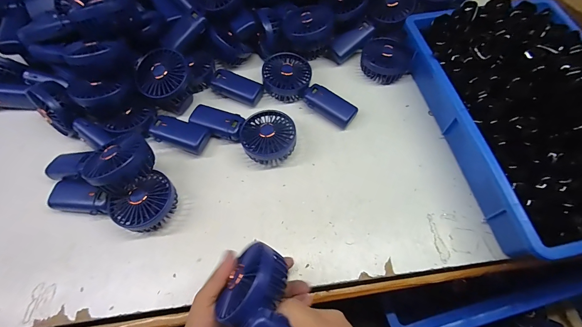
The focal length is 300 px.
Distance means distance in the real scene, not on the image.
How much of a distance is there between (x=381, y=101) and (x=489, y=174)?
220 millimetres

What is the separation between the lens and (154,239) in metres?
0.43

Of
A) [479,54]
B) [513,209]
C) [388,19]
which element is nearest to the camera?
[513,209]

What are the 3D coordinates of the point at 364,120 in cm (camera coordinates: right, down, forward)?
(13.0, -7.6, 52.9)

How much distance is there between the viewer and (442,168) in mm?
487

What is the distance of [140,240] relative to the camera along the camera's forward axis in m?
0.43

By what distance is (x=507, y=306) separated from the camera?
1.832ft

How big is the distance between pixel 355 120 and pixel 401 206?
0.17 metres

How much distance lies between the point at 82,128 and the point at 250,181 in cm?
26.8

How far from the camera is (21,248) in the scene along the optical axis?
0.43 metres

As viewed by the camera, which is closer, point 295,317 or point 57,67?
point 295,317

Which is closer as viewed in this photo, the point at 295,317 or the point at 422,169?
the point at 295,317

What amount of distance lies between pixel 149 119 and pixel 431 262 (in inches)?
18.80

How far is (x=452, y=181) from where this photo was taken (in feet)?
1.56

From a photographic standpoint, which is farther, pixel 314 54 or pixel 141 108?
pixel 314 54

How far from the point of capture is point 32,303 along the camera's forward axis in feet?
1.29

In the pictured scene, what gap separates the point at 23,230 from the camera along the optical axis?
447 millimetres

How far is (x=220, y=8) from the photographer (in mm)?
499

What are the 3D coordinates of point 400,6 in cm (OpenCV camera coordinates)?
(20.6, -29.7, 56.7)

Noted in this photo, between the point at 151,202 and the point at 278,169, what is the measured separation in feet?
0.63

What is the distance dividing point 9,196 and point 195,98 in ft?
1.16

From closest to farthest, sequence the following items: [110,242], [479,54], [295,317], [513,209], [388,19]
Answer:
[295,317], [513,209], [110,242], [479,54], [388,19]

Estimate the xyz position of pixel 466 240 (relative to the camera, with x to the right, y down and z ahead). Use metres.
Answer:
(0.252, 0.110, 0.432)
